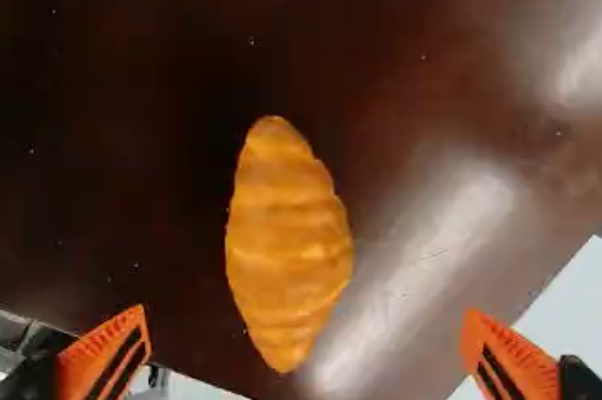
Prompt: Assuming the axes x right, y down, z forward, what is the location of the croissant in meters relative to the camera?
Response: (-0.006, 0.008, 0.187)

